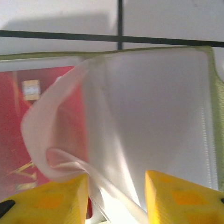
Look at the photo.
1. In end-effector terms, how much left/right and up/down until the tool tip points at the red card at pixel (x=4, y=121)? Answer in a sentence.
That's 2.5 inches left and 0.9 inches up.
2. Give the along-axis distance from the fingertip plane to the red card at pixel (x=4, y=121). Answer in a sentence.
That'd be 0.9 inches.
